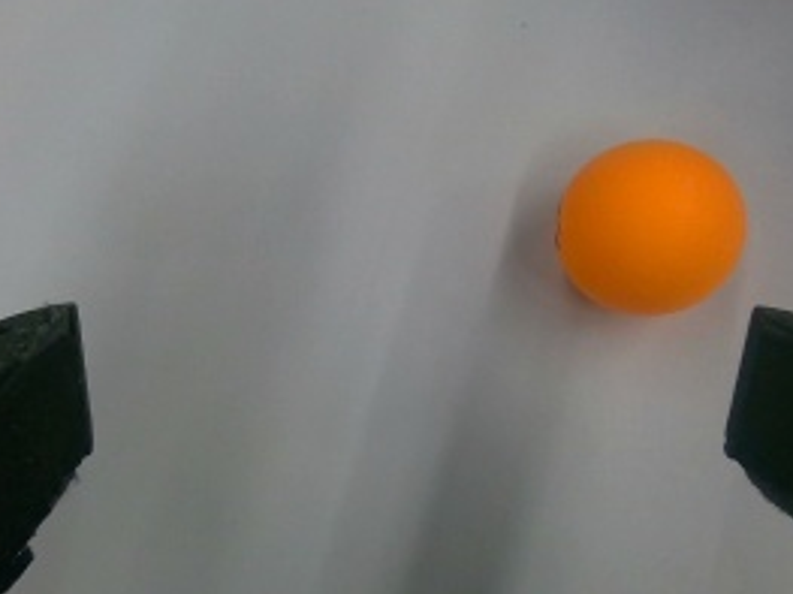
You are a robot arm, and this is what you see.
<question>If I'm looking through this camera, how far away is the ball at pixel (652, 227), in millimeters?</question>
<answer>Looks like 134 mm.</answer>
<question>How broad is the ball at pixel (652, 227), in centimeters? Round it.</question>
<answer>Roughly 4 cm.</answer>
